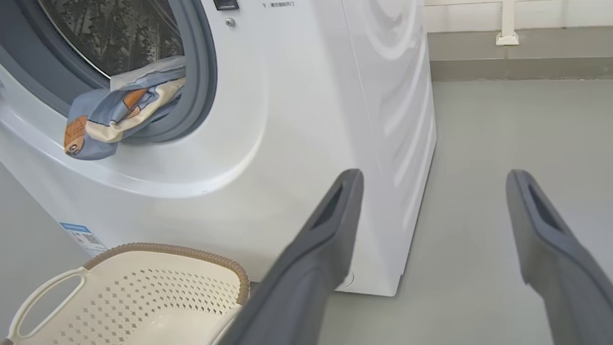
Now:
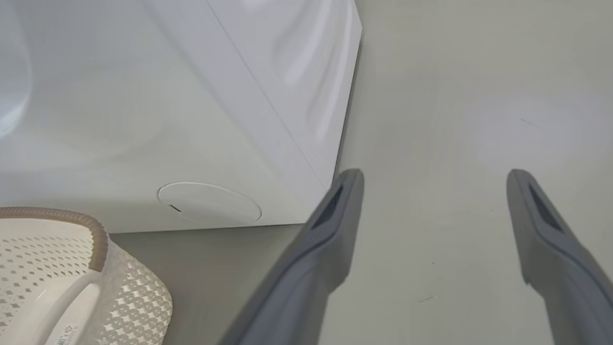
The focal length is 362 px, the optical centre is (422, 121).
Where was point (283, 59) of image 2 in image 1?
[396, 165]
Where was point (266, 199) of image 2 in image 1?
[363, 270]
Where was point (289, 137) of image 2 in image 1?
[391, 224]
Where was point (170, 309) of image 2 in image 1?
out of view
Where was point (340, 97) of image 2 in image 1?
[419, 195]
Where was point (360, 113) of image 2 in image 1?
[431, 210]
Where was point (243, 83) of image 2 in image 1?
[377, 182]
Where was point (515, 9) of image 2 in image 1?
[566, 139]
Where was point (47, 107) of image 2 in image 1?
[249, 180]
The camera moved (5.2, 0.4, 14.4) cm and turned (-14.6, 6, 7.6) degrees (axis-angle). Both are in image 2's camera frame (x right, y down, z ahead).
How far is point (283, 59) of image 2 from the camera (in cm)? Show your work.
In image 1: (396, 165)
Lens distortion: small
With the camera's turn undone = (396, 165) rotated by (14.6, -6, -7.6) degrees = (357, 78)
Shift in x = 357 - 283 = 74 px
Pixels from centre = 357 - 422 = -65 px
Depth = (focal length * move right - pixels from centre * move ahead) / shift = (362 * 5.2 - (-65) * 14.4) / 74 = (1882.4 - (-936)) / 74 = 2818.4 / 74 = 38.1 cm
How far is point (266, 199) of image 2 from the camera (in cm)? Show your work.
In image 1: (363, 270)
Lens distortion: small
With the camera's turn undone = (363, 270) rotated by (14.6, -6, -7.6) degrees = (342, 181)
Shift in x = 342 - 266 = 76 px
Pixels from centre = 342 - 422 = -80 px
Depth = (focal length * move right - pixels from centre * move ahead) / shift = (362 * 5.2 - (-80) * 14.4) / 76 = (1882.4 - (-1152)) / 76 = 3034.4 / 76 = 39.9 cm
